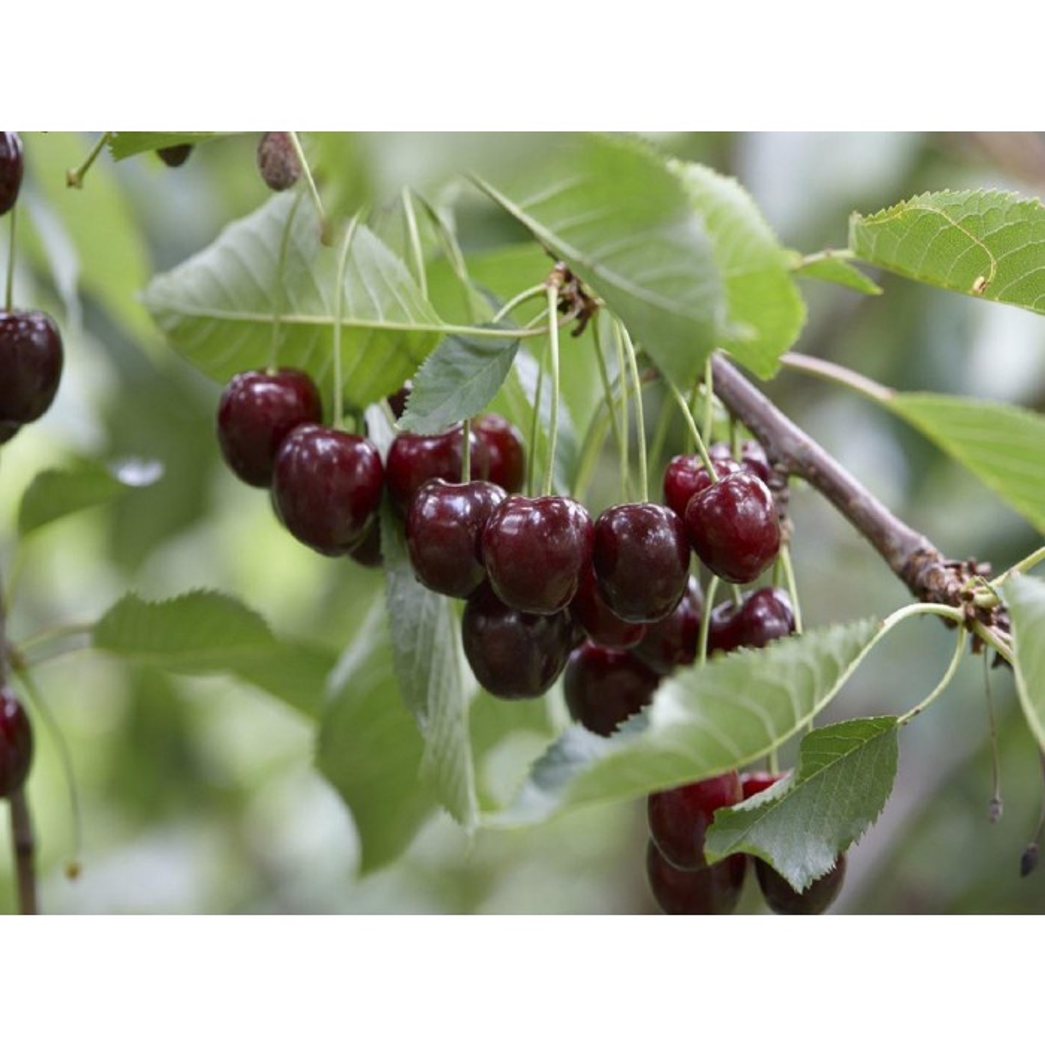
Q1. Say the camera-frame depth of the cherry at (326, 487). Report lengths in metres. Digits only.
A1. 0.440

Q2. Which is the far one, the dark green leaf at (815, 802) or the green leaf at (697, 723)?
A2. dark green leaf

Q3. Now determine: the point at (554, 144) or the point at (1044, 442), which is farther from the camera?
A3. point at (1044, 442)

